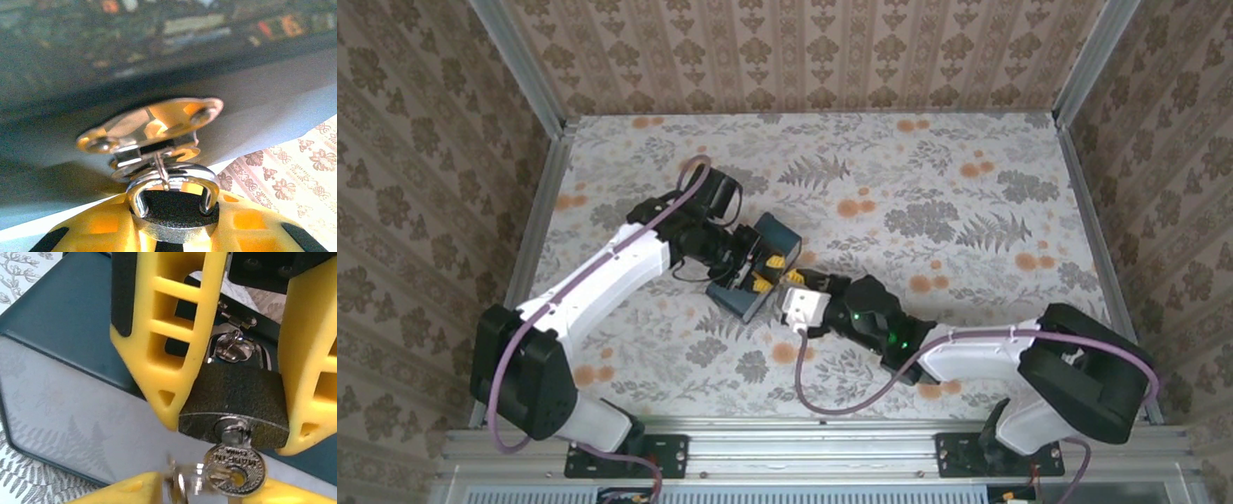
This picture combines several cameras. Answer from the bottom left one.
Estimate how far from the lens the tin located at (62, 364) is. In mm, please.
About 116 millimetres
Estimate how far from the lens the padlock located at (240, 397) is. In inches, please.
About 3.3 inches
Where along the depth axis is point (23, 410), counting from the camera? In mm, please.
About 150 millimetres
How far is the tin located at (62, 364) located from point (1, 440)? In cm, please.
About 12.5 centimetres
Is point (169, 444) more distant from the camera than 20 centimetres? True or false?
False
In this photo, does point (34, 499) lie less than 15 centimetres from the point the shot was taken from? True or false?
False
